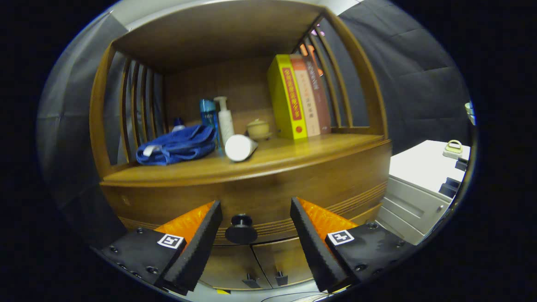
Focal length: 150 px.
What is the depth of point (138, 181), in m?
0.181
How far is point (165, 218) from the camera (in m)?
0.185
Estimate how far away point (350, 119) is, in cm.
30.9
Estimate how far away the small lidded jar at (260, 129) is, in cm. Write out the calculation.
Actual span: about 7.5 cm
Endpoints: (247, 133), (270, 126)
Span in pixels = sqrt((270 - 247)^2 + (133 - 126)^2) = 24 px
Depth = focal length * actual span / span in pixels = 150 * 7.5 / 24 = 46.9 cm
